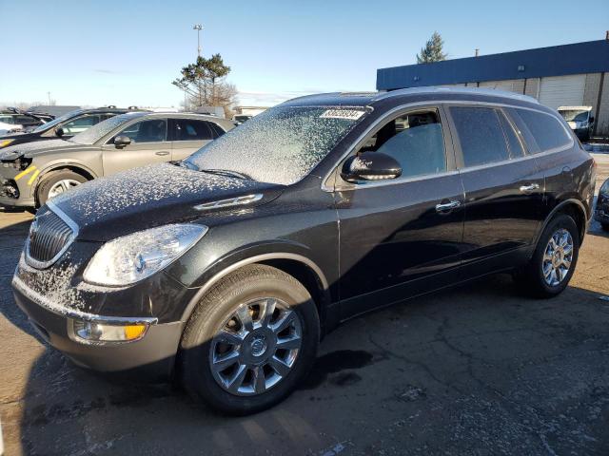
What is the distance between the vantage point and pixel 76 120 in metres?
10.0

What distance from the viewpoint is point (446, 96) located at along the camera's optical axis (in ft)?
12.2

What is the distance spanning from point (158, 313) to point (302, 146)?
150 cm

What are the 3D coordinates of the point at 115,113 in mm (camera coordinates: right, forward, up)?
(-4174, 10812, 2534)

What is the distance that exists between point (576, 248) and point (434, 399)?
8.87ft

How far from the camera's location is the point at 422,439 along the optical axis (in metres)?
2.56

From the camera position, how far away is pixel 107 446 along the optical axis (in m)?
2.48

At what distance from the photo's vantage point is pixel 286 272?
2.87 m

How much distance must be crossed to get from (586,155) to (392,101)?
8.52ft

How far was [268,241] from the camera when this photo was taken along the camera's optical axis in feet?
8.64

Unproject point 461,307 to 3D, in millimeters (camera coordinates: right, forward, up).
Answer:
(1422, 4418, -717)

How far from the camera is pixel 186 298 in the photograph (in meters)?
2.41

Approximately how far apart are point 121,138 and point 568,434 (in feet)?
22.7

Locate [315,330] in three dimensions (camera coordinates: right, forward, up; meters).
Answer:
(0.07, 2.92, -0.61)

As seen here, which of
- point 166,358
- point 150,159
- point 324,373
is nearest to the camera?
point 166,358

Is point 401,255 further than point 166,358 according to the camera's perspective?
Yes

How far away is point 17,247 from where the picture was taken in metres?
5.96

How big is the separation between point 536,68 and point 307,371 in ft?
133

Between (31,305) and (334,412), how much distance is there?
1760 millimetres

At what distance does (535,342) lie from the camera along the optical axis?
3721 millimetres

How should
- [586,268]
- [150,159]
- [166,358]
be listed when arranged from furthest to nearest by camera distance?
[150,159]
[586,268]
[166,358]

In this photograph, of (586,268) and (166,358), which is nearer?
(166,358)

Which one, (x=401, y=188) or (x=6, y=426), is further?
(x=401, y=188)
